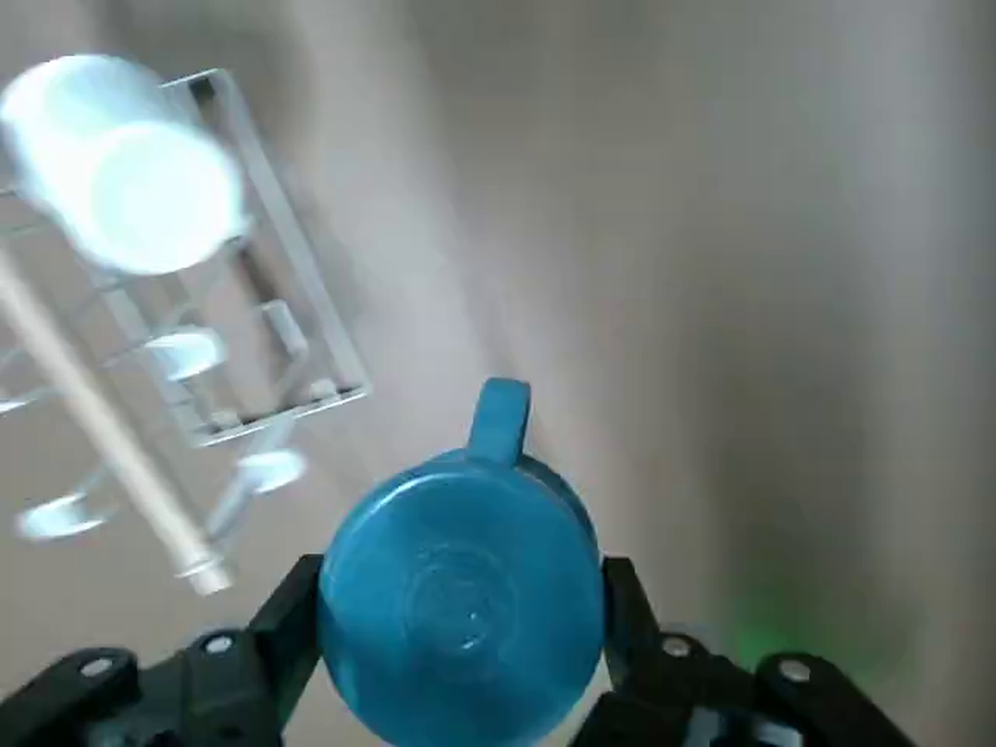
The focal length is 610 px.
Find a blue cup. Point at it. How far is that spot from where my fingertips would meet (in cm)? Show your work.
Where the fingertips would meet: at (468, 577), depth: about 15.6 cm
Blue cup: at (461, 603), depth: about 12.4 cm
Forward = object depth - fingertip depth = 12.4 - 15.6 = -3.2 cm
Right of the fingertips: about 0.0 cm
Down from the fingertips: about -0.5 cm
Distance = sqrt(forward^2 + right^2 + down^2) = sqrt((-3.2)^2 + 0.0^2 + (-0.5)^2) = 3.2 cm
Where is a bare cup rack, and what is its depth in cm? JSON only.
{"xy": [319, 377], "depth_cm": 44.8}
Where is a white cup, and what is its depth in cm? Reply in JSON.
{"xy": [115, 159], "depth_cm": 22.2}
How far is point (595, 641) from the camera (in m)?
0.12
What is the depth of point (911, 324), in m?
0.46
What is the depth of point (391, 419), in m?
0.47
